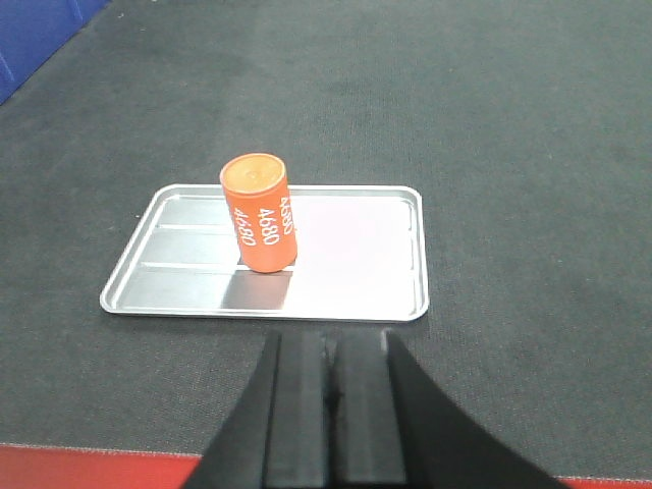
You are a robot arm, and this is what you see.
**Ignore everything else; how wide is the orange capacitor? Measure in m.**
around 0.041 m

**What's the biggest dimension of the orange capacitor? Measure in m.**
around 0.090 m

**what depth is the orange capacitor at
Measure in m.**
around 0.346 m

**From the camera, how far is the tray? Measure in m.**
around 0.387 m

